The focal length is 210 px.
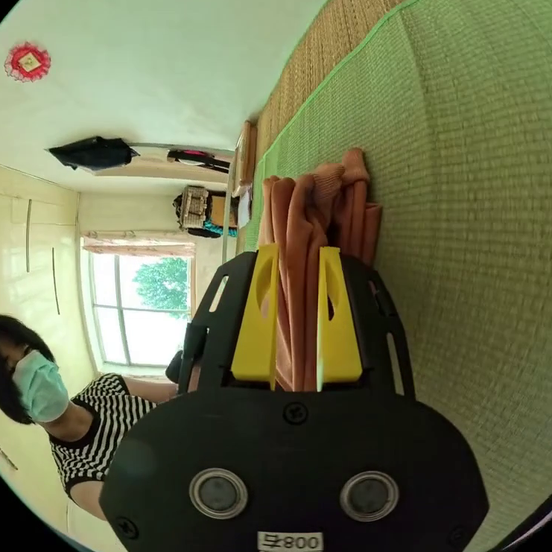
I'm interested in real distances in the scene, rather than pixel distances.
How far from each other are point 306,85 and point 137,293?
4.05 m

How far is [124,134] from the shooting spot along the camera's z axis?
0.93 meters

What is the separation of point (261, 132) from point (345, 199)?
0.79m

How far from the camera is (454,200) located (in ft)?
0.36

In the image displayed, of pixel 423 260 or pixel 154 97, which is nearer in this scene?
pixel 423 260

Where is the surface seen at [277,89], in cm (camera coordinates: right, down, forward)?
(-1.1, -64.7, 54.9)

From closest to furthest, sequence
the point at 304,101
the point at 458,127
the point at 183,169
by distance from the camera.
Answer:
the point at 458,127 → the point at 304,101 → the point at 183,169

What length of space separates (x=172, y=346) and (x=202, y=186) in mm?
3023

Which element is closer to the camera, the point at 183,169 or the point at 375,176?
the point at 375,176

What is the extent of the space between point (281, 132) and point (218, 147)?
0.98 metres

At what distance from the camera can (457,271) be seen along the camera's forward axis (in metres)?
0.11

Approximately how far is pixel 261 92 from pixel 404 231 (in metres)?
0.85

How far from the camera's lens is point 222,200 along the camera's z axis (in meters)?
2.61

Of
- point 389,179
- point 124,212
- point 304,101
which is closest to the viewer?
point 389,179

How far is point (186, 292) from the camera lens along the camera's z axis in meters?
3.56

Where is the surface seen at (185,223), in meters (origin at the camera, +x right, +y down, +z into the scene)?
(-1.157, -0.628, 2.455)

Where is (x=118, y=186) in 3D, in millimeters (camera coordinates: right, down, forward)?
(-2288, -1173, 2327)

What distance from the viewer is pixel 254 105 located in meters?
0.73

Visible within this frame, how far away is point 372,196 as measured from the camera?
19.8cm

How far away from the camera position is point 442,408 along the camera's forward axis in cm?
11.5

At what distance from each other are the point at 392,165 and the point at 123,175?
268.1 cm

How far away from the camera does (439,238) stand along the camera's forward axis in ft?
0.42

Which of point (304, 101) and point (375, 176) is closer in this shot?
point (375, 176)
